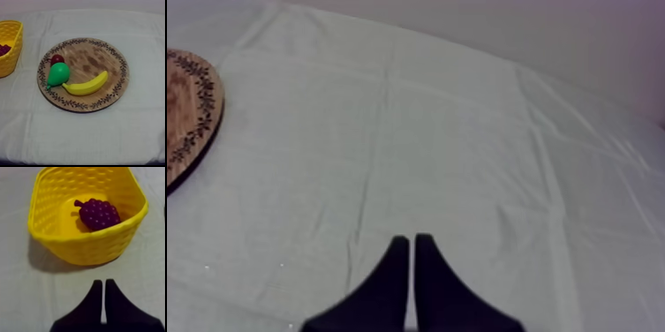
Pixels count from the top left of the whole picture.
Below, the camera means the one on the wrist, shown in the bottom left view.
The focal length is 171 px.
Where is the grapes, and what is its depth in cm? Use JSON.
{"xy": [99, 214], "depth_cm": 32.7}
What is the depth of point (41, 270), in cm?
33.0
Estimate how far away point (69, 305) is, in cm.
28.8
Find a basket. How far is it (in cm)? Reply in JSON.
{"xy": [83, 248], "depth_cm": 24.8}
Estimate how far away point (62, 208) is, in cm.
40.8
